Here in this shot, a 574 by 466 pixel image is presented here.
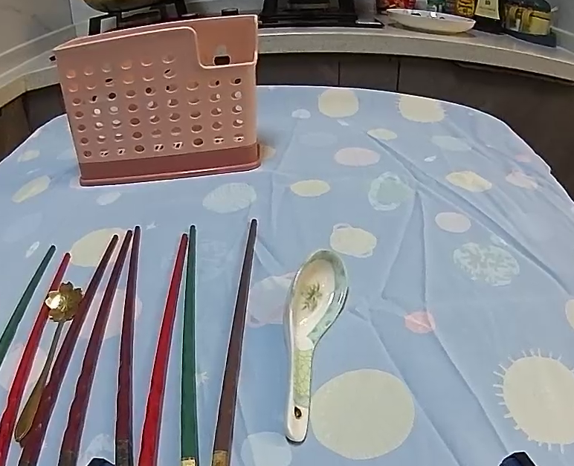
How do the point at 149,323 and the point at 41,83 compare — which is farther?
the point at 41,83

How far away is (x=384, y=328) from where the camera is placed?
258 mm

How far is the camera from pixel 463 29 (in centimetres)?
89.5

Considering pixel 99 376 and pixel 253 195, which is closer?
pixel 99 376

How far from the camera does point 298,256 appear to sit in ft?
1.049

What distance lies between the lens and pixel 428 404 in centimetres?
21.1

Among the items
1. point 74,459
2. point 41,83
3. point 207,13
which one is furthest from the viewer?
point 207,13

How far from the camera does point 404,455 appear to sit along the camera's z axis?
188mm

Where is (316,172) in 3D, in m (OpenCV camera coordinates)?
(0.027, -0.058, 0.433)

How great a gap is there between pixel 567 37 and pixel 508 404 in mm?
1190

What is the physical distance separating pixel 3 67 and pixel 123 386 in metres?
1.102

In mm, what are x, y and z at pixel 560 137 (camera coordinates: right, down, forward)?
(625, -257, 931)

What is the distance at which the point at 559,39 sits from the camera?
103.7 cm

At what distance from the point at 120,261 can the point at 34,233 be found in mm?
115

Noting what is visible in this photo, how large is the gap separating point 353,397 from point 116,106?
0.333 m

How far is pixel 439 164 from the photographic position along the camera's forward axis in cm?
45.4

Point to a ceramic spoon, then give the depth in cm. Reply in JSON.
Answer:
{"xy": [312, 325], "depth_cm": 25.7}

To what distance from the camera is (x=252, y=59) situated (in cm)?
43.2
